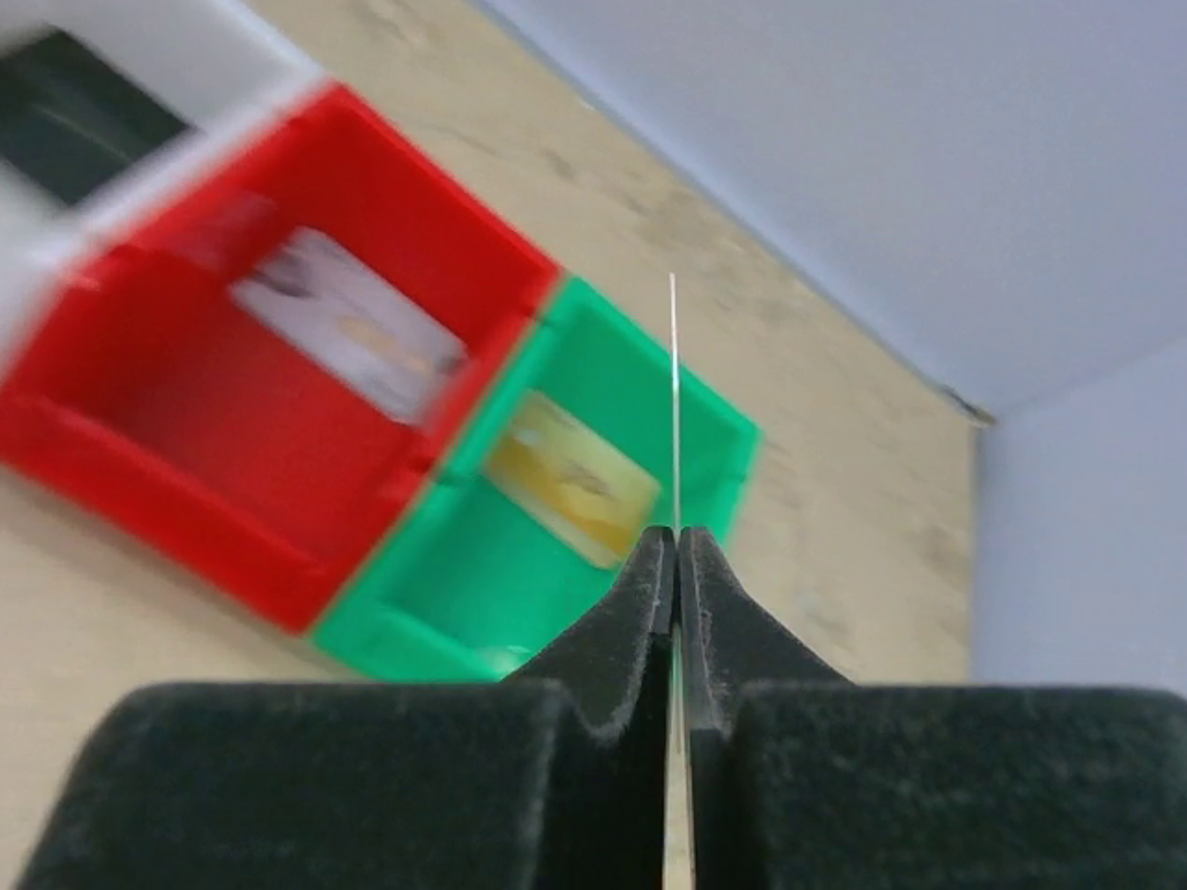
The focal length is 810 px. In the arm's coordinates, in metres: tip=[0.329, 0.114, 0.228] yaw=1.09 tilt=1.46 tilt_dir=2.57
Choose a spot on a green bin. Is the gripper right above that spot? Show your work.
Green bin: at (442, 594)
Going straight down, the gripper lands at: (345, 737)
Error right in the image ≈ 0.027 m
Error up in the image ≈ 0.063 m
Image right, in the arm's axes = (cos(yaw), sin(yaw)) = (cos(1.09), sin(1.09)) = (0.462, 0.887)
Image up, in the arm's axes = (-sin(yaw), cos(yaw)) = (-0.887, 0.462)
Move = error right × image right + error up × image up = 0.027 × (0.462, 0.887) + 0.063 × (-0.887, 0.462) = (-0.043, 0.053) m
New position = tip + move = (0.329, 0.114) + (-0.043, 0.053) = (0.286, 0.167) m
Distance to move = √((-0.043)² + 0.053²) = 0.068 m
Lined up (within 0.02 m)? 0.068 ≥ 0.02, so no
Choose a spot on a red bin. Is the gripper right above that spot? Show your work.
Red bin: at (125, 466)
Going straight down, the gripper lands at: (345, 737)
Error right in the image ≈ -0.095 m
Error up in the image ≈ 0.064 m
Image right, in the arm's axes = (cos(yaw), sin(yaw)) = (cos(1.09), sin(1.09)) = (0.462, 0.887)
Image up, in the arm's axes = (-sin(yaw), cos(yaw)) = (-0.887, 0.462)
Move = error right × image right + error up × image up = -0.095 × (0.462, 0.887) + 0.064 × (-0.887, 0.462) = (-0.101, -0.055) m
New position = tip + move = (0.329, 0.114) + (-0.101, -0.055) = (0.228, 0.059) m
Distance to move = √((-0.101)² + (-0.055)²) = 0.115 m
Lined up (within 0.02 m)? 0.115 ≥ 0.02, so no
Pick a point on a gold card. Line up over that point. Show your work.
Gold card: at (572, 479)
Going straight down, the gripper lands at: (345, 737)
Error right in the image ≈ 0.080 m
Error up in the image ≈ 0.132 m
Image right, in the arm's axes = (cos(yaw), sin(yaw)) = (cos(1.09), sin(1.09)) = (0.462, 0.887)
Image up, in the arm's axes = (-sin(yaw), cos(yaw)) = (-0.887, 0.462)
Move = error right × image right + error up × image up = 0.080 × (0.462, 0.887) + 0.132 × (-0.887, 0.462) = (-0.080, 0.132) m
New position = tip + move = (0.329, 0.114) + (-0.080, 0.132) = (0.249, 0.246) m
Distance to move = √((-0.080)² + 0.132²) = 0.154 m
Lined up before the move (within 0.02 m)? 0.154 ≥ 0.02, so no
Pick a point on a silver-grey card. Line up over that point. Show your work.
Silver-grey card: at (347, 325)
Going straight down, the gripper lands at: (345, 737)
Error right in the image ≈ -0.038 m
Error up in the image ≈ 0.173 m
Image right, in the arm's axes = (cos(yaw), sin(yaw)) = (cos(1.09), sin(1.09)) = (0.462, 0.887)
Image up, in the arm's axes = (-sin(yaw), cos(yaw)) = (-0.887, 0.462)
Move = error right × image right + error up × image up = -0.038 × (0.462, 0.887) + 0.173 × (-0.887, 0.462) = (-0.171, 0.046) m
New position = tip + move = (0.329, 0.114) + (-0.171, 0.046) = (0.158, 0.160) m
Distance to move = √((-0.171)² + 0.046²) = 0.177 m
Lined up before the move (within 0.02 m)? 0.177 ≥ 0.02, so no
